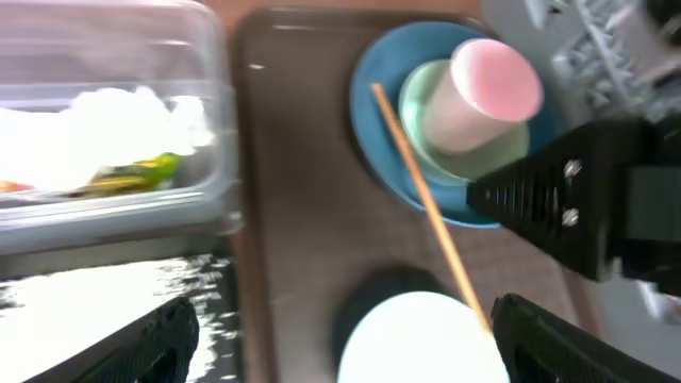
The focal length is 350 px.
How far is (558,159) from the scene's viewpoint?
0.15 meters

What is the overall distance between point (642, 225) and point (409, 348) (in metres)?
0.19

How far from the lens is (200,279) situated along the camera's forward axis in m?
0.26

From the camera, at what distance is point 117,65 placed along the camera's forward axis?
10.20 inches

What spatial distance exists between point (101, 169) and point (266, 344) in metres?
0.17

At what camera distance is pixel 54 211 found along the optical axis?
7.04 inches

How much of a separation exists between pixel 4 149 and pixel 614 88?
443mm

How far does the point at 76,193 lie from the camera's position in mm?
229

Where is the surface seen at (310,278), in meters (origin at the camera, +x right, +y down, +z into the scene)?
(-0.026, 0.069, 0.279)

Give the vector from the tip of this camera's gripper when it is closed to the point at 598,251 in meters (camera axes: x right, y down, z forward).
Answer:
(0.098, -0.011, 0.034)

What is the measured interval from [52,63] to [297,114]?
186 mm

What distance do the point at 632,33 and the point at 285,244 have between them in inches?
9.76

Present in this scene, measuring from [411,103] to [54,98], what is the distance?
29.4cm

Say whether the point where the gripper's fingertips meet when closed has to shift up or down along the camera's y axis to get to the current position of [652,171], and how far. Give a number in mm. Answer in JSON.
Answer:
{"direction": "up", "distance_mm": 41}

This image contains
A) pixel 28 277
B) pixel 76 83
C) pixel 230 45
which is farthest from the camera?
pixel 230 45

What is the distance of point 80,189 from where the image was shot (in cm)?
22.7

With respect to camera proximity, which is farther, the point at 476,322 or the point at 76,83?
the point at 76,83

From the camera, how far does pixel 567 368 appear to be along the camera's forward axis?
0.217 ft

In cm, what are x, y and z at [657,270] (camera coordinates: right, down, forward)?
(10.8, 2.7, 11.8)

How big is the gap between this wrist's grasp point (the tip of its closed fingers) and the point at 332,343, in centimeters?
19.1

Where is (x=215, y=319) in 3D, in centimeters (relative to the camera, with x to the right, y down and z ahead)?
(-9.4, 9.4, 25.3)

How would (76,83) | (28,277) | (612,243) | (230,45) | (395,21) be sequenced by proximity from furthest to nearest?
(395,21) > (230,45) > (76,83) > (28,277) > (612,243)

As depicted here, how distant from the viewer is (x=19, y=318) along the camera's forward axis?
0.23 meters

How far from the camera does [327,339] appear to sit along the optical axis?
26.7 cm

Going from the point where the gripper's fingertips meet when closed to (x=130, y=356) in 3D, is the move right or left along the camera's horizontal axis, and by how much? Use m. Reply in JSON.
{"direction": "left", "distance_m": 0.041}

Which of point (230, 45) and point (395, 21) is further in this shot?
point (395, 21)
